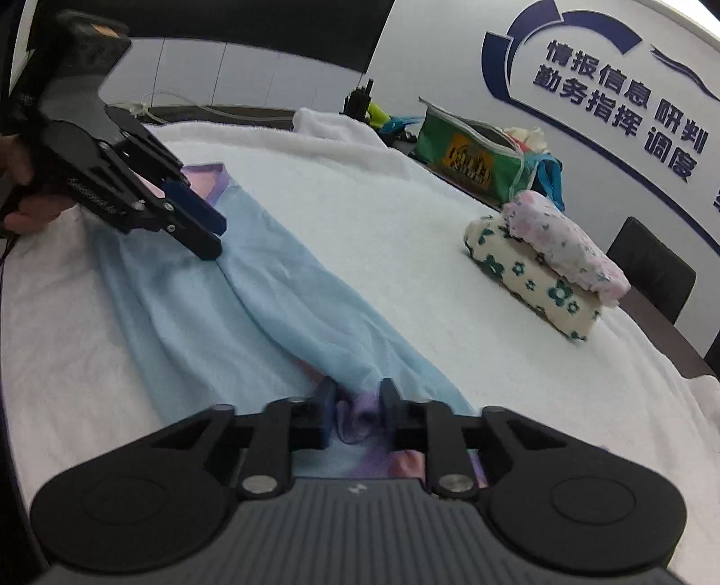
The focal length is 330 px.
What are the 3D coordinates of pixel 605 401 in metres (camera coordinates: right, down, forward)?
(0.241, 0.094, 0.253)

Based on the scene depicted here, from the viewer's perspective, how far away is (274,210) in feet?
1.054

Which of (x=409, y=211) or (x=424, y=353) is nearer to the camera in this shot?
(x=424, y=353)

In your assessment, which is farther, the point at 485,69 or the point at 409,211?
the point at 485,69

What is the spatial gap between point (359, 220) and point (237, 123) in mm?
447

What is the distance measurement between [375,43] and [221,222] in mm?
2722

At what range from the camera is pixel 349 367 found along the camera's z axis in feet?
0.500

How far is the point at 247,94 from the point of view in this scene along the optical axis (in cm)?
178.4

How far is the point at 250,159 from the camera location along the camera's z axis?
0.419 metres

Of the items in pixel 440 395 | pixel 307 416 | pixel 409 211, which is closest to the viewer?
pixel 307 416

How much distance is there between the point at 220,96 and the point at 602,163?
2622mm

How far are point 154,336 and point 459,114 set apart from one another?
2.906 metres

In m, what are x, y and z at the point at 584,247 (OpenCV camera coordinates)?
(0.227, -0.058, 0.280)

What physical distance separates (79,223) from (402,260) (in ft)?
1.007

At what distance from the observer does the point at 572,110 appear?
1787 millimetres

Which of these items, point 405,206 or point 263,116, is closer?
point 405,206

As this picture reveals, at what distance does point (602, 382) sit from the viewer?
0.277 meters

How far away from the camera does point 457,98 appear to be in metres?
2.344

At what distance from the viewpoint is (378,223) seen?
0.375m

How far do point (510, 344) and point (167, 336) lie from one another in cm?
26.3

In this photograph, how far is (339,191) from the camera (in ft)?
1.375

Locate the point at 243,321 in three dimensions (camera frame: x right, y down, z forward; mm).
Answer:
(-67, 10, 186)

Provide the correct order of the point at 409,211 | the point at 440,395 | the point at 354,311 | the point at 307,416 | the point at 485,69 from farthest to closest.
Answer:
the point at 485,69 > the point at 409,211 > the point at 354,311 > the point at 440,395 > the point at 307,416
